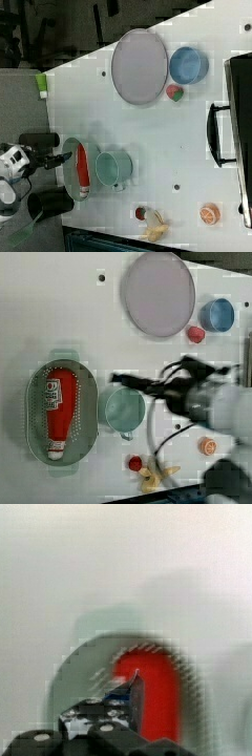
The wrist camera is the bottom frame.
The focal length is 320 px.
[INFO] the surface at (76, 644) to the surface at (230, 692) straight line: 16 cm
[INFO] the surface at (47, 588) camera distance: 33 cm
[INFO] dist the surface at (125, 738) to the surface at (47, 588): 25 cm
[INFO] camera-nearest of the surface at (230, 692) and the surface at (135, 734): the surface at (135, 734)
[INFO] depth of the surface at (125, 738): 9 cm
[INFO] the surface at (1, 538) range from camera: 32 cm
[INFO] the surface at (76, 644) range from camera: 33 cm
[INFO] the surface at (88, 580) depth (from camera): 32 cm
